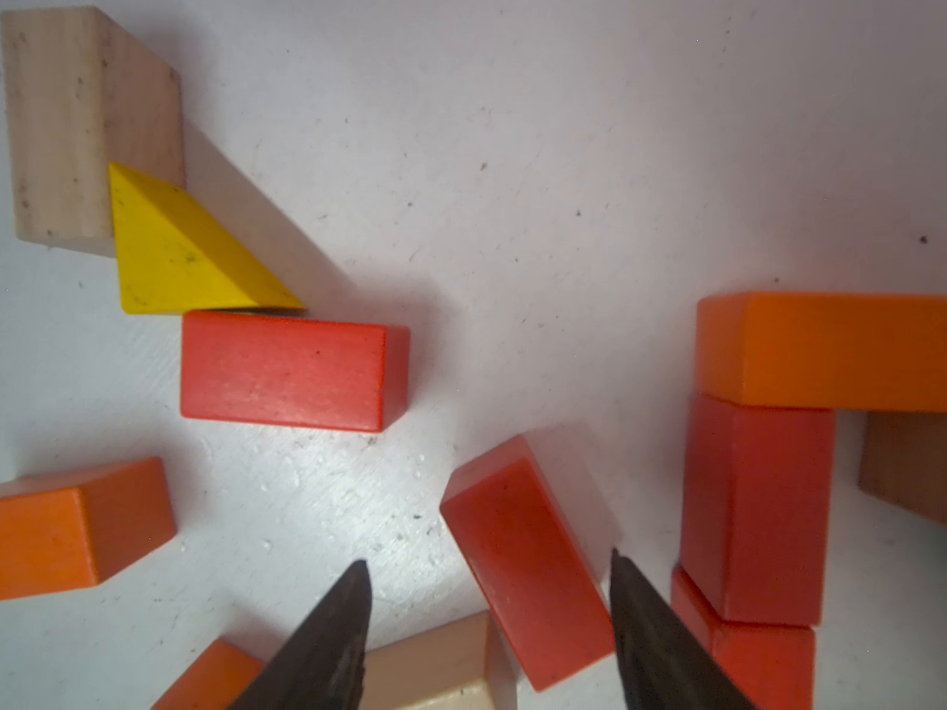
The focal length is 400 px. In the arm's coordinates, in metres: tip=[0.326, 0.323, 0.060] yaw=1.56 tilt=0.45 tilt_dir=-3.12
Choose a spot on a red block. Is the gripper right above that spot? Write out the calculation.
Red block: at (266, 371)
Where the gripper would land: (499, 542)
Gap right in the image ≈ -0.066 m
Gap up in the image ≈ 0.045 m
Image right, in the arm's axes = (cos(yaw), sin(yaw)) = (cos(1.56), sin(1.56)) = (0.011, 1.000)
Image up, in the arm's axes = (-sin(yaw), cos(yaw)) = (-1.000, 0.011)
Move = gap right × image right + gap up × image up = -0.066 × (0.011, 1.000) + 0.045 × (-1.000, 0.011) = (-0.046, -0.066) m
New position = tip + move = (0.326, 0.323) + (-0.046, -0.066) = (0.280, 0.257) m
Distance to move = √((-0.046)² + (-0.066)²) = 0.080 m
Lined up (within 0.02 m)? 0.080 ≥ 0.02, so no
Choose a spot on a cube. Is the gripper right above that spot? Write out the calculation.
Cube: at (759, 452)
Where the gripper would land: (499, 542)
Gap right in the image ≈ 0.072 m
Gap up in the image ≈ 0.026 m
Image right, in the arm's axes = (cos(yaw), sin(yaw)) = (cos(1.56), sin(1.56)) = (0.011, 1.000)
Image up, in the arm's axes = (-sin(yaw), cos(yaw)) = (-1.000, 0.011)
Move = gap right × image right + gap up × image up = 0.072 × (0.011, 1.000) + 0.026 × (-1.000, 0.011) = (-0.025, 0.072) m
New position = tip + move = (0.326, 0.323) + (-0.025, 0.072) = (0.301, 0.395) m
Distance to move = √((-0.025)² + 0.072²) = 0.076 m
Lined up (within 0.02 m)? 0.076 ≥ 0.02, so no
